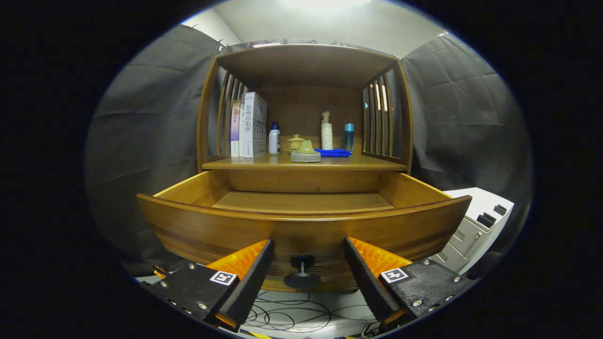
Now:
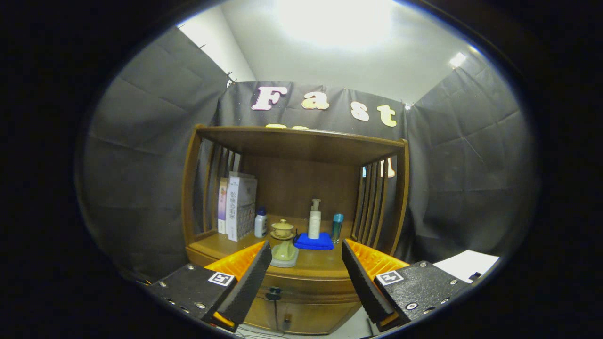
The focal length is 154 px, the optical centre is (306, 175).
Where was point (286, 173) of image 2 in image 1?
[293, 98]
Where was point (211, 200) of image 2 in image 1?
[225, 123]
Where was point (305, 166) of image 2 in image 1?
[311, 91]
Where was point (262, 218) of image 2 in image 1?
[276, 132]
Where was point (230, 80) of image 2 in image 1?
[221, 45]
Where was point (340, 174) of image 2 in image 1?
[343, 96]
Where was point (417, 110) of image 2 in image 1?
[407, 61]
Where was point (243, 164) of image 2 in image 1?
hidden
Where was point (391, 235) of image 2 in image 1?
[403, 125]
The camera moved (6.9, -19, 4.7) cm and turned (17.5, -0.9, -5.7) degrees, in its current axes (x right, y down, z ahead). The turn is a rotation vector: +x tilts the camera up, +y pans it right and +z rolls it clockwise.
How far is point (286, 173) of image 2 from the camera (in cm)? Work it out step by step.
In image 1: (293, 98)
Lens distortion: too large to triangulate
Estimated depth: about 65.9 cm
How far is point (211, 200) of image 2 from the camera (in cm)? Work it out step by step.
In image 1: (225, 123)
Lens distortion: too large to triangulate
Estimated depth: about 44.5 cm
